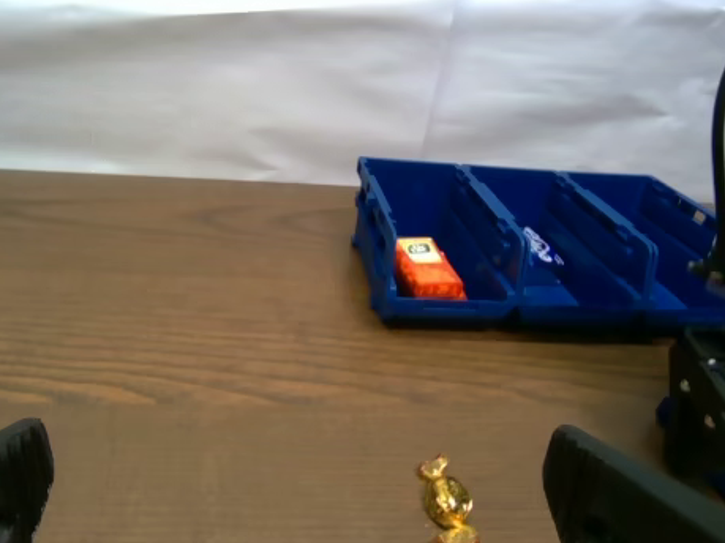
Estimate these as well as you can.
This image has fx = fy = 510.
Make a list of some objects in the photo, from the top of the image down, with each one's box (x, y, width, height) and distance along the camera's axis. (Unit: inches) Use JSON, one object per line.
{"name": "blue plastic bin", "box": [352, 158, 172, 164], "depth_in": 19.3}
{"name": "blue plastic bin", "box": [463, 166, 194, 159], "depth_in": 16.1}
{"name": "blue wrapped candy", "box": [523, 227, 42, 40], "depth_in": 18.1}
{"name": "orange packet", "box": [395, 237, 73, 63], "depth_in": 15.2}

